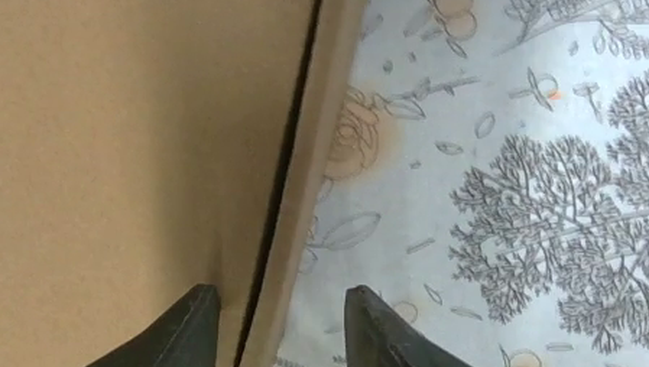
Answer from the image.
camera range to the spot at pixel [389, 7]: 19 cm
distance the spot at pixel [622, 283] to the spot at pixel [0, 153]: 19 cm
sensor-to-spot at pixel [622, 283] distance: 19 cm
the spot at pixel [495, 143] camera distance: 19 cm
